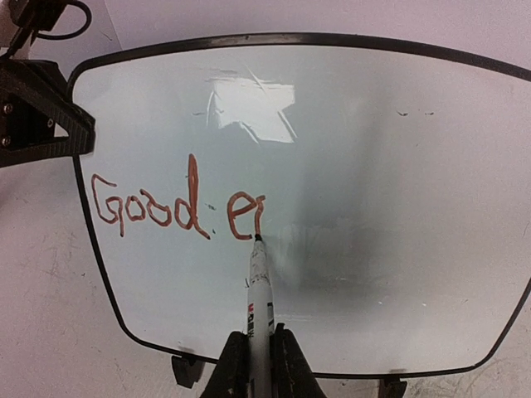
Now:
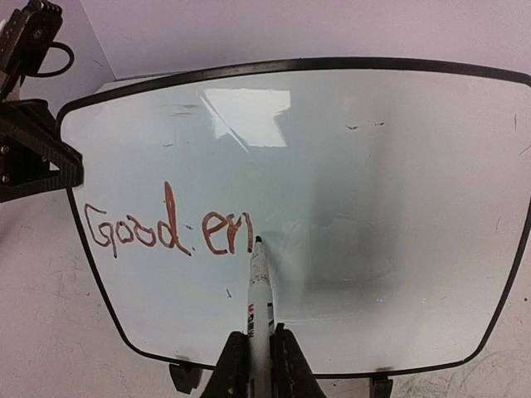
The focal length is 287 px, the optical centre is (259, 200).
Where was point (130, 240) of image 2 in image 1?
[141, 218]
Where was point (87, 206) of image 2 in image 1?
[95, 177]
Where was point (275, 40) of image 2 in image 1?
[292, 27]
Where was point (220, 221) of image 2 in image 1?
[248, 203]
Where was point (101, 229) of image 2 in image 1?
[109, 203]
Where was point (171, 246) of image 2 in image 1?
[188, 227]
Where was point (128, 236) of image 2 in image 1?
[139, 213]
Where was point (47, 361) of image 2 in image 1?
[36, 344]
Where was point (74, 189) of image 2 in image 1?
[81, 157]
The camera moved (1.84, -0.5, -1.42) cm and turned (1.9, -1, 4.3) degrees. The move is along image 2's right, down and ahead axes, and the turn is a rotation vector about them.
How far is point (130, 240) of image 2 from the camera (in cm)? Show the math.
Same point in image 1: (141, 218)
Lens distortion: too large to triangulate
Depth by eye ≈ 16.9 cm
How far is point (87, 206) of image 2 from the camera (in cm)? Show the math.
Same point in image 1: (95, 177)
Lens distortion: too large to triangulate
Depth by eye ≈ 16.6 cm
